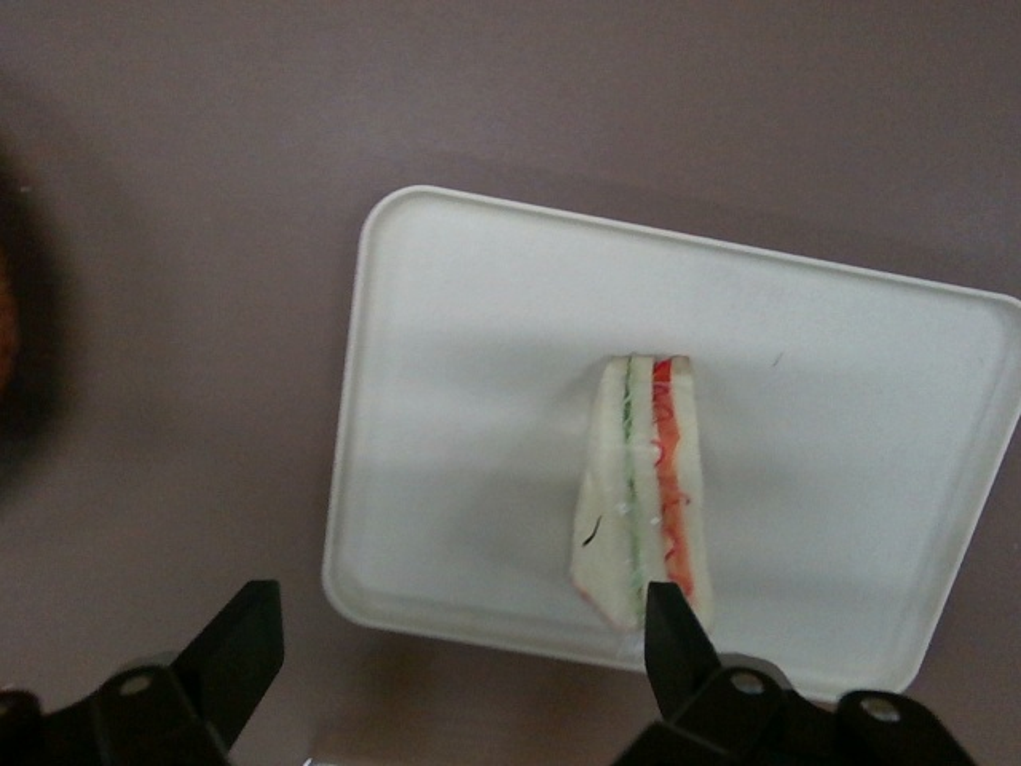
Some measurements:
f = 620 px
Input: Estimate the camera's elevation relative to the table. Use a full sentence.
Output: The camera is 13.8 in above the table.
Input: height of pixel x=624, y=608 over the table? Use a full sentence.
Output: Relative to the table, the height of pixel x=624, y=608 is 2.2 in.
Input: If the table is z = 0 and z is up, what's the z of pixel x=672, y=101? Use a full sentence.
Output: Measured up from the table, pixel x=672, y=101 is at 0.0 in.
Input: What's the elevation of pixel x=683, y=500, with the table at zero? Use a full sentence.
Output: Pixel x=683, y=500 is 1.7 in above the table.
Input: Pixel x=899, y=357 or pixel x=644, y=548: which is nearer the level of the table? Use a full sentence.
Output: The one that's lower is pixel x=899, y=357.
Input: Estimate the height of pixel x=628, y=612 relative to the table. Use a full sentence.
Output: Relative to the table, the height of pixel x=628, y=612 is 2.3 in.
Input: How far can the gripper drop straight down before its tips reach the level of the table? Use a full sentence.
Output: The tool tip's height over the table is 8.0 in.
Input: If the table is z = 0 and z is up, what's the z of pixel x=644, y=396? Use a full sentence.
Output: Pixel x=644, y=396 is 0.8 in above the table.
